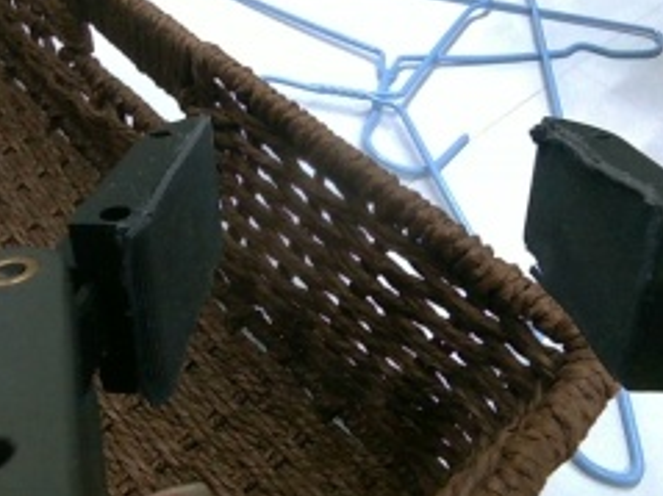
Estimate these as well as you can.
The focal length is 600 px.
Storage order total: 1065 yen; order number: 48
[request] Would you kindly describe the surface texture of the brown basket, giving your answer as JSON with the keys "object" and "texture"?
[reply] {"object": "basket", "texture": "woven"}
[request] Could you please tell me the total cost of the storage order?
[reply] 1065 yen
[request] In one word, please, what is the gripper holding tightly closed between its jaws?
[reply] Nothing
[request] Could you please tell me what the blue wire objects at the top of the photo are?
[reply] Blue clothes hangers
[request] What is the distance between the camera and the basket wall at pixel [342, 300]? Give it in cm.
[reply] about 18.8 cm
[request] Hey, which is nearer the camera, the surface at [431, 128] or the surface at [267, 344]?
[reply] the surface at [267, 344]
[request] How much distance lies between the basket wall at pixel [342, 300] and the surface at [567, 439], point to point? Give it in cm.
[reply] about 8.6 cm
